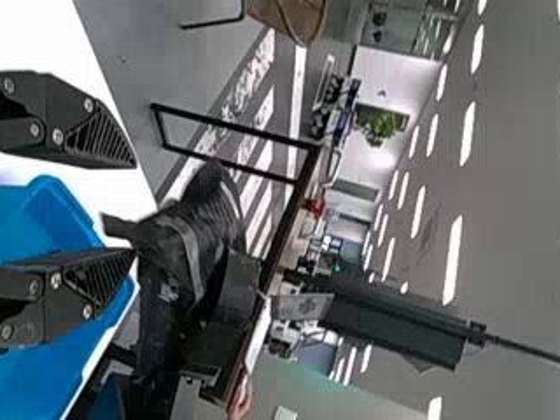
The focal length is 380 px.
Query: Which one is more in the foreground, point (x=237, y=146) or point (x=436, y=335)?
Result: point (x=436, y=335)
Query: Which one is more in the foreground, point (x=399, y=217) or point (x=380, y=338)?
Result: point (x=380, y=338)
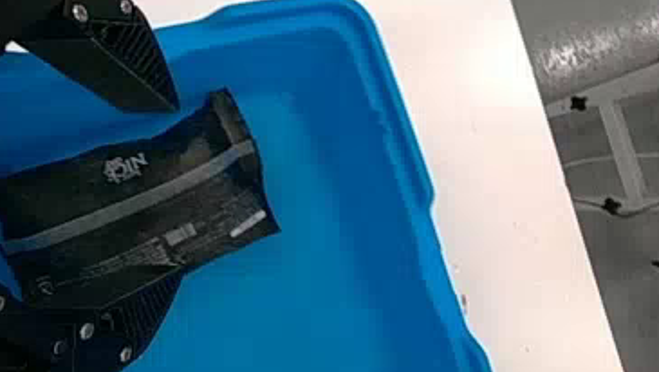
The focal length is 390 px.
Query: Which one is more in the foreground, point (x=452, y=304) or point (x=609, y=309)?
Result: point (x=452, y=304)
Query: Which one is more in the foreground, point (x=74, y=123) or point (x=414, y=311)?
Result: point (x=74, y=123)
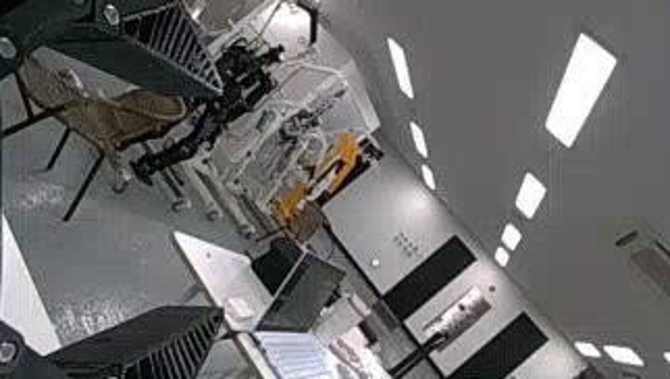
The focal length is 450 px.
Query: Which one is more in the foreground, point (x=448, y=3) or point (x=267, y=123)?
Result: point (x=448, y=3)
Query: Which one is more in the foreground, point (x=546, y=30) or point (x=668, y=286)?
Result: point (x=546, y=30)
